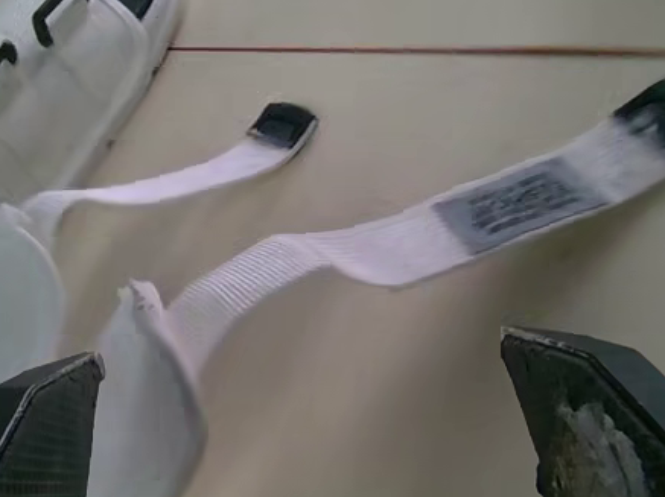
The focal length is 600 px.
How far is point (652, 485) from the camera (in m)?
0.064
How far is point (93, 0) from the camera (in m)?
0.246
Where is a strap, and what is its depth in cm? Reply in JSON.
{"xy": [279, 134], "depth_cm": 21.6}
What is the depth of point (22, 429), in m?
0.071
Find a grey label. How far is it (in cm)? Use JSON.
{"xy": [542, 195], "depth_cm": 15.3}
